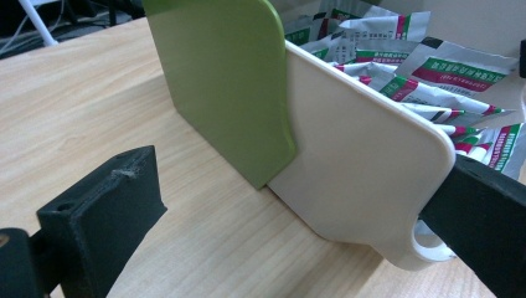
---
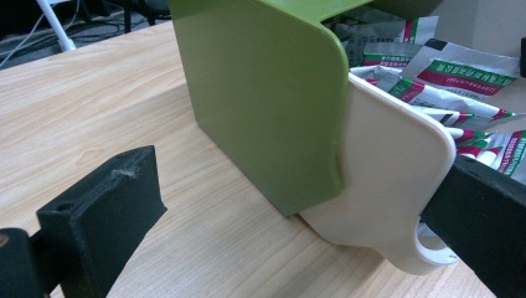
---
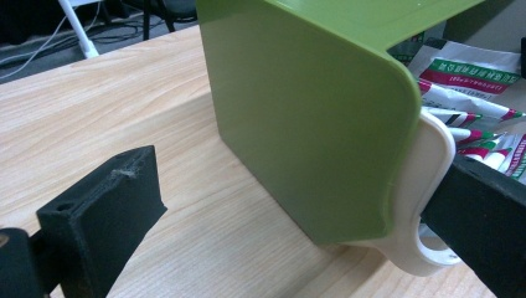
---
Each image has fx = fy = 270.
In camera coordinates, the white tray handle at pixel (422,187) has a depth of 0.08 m.
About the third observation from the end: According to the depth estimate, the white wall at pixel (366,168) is 0.09 m from the camera.
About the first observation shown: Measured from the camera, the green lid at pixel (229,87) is 0.14 m away.
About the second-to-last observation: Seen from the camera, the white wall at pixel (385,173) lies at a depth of 0.08 m.
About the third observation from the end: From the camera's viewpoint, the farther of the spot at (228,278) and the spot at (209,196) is the spot at (209,196).
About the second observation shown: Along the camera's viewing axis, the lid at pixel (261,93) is 0.13 m out.
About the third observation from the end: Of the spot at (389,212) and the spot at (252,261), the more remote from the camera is the spot at (252,261).
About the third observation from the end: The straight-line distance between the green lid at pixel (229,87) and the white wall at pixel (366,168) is 0.09 m.
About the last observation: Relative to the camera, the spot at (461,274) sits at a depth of 0.16 m.
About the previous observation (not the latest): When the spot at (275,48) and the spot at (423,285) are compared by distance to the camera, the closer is the spot at (275,48).
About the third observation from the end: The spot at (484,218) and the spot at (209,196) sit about 0.16 m from each other.
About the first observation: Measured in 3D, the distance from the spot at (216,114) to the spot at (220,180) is 0.05 m.
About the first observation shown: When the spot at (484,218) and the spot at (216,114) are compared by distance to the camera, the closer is the spot at (484,218).
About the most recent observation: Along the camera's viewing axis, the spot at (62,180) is 0.20 m out.
